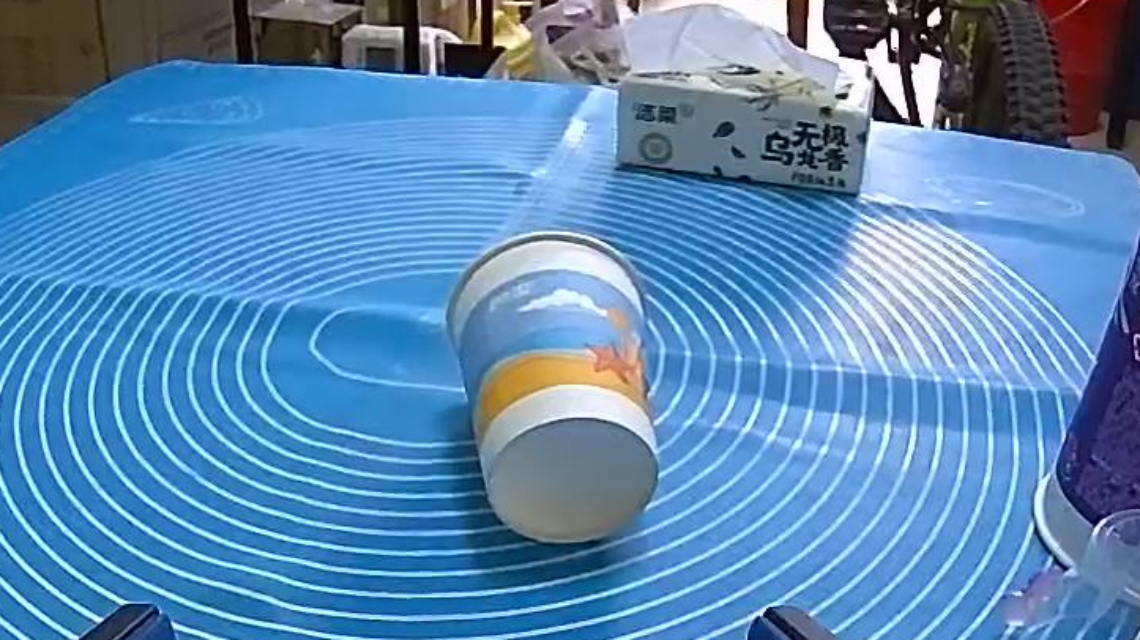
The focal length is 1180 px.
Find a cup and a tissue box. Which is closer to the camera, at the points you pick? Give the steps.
Cup: at (547, 312), depth ≈ 36.4 cm
Tissue box: at (670, 120), depth ≈ 60.6 cm
Comparison: 36.4 < 60.6
Answer: cup
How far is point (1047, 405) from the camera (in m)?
0.413
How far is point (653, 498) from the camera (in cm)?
37.8
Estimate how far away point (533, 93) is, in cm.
74.3
